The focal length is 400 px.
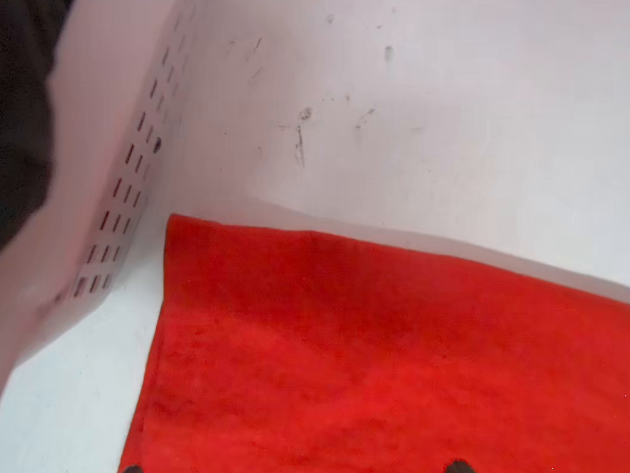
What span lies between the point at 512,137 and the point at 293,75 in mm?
95

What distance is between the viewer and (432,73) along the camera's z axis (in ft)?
0.59

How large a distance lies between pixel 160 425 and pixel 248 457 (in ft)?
0.13

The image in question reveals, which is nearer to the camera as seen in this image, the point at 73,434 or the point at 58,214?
the point at 58,214

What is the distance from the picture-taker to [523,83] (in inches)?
7.04

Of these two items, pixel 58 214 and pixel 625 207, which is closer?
pixel 58 214

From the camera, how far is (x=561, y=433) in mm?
158

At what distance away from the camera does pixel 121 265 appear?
17.0cm

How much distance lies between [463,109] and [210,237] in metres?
0.12

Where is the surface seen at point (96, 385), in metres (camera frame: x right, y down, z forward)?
(-0.095, 0.061, 0.166)

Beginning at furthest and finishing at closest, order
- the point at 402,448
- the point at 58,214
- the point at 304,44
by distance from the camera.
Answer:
the point at 304,44
the point at 402,448
the point at 58,214

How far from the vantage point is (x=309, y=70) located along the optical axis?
181 mm

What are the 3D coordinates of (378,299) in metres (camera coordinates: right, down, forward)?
(0.026, 0.024, 0.166)

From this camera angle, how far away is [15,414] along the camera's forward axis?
16.4 centimetres

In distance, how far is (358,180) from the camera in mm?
175

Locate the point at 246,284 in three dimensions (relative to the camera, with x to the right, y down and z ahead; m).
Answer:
(-0.029, 0.019, 0.167)

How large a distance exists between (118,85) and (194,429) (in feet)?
0.45

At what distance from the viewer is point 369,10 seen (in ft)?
0.60

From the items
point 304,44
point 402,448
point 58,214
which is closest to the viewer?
point 58,214

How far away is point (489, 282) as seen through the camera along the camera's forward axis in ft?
0.55

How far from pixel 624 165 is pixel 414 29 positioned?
10.0 centimetres

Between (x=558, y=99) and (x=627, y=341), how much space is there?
9.4 centimetres
